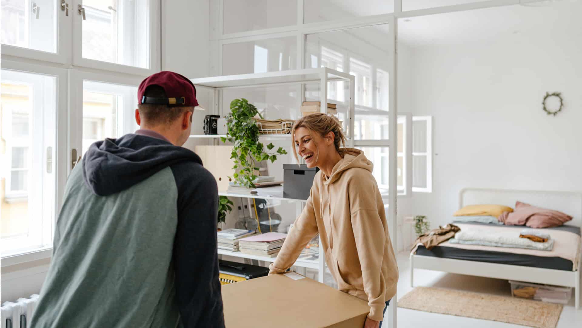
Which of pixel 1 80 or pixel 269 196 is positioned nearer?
pixel 1 80

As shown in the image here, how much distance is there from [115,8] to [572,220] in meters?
6.01

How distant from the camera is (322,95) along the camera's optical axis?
275cm

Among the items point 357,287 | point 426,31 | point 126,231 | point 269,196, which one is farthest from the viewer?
point 426,31

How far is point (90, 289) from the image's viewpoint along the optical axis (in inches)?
41.9

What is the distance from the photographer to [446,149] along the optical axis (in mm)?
7234

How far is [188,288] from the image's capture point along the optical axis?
1079 millimetres

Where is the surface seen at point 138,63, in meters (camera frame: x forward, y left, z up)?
(3.33, 1.07, 0.70)

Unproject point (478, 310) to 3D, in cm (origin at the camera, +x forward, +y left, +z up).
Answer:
(429, -169, -131)

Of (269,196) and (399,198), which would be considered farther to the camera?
(399,198)

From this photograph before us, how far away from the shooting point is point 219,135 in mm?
3236

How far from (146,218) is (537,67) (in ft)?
22.2

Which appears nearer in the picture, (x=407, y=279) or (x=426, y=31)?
(x=407, y=279)

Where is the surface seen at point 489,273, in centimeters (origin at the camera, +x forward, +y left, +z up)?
(467, -194, -107)

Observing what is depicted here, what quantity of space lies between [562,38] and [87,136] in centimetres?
612

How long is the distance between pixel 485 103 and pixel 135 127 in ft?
17.6

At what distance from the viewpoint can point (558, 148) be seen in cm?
642

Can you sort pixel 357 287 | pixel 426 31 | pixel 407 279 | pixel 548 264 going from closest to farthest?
pixel 357 287 < pixel 548 264 < pixel 407 279 < pixel 426 31

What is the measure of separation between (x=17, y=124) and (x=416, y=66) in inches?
239

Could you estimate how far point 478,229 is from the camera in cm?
559

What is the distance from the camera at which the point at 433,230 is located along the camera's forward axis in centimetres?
546

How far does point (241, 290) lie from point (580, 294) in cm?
450

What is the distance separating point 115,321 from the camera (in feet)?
3.43
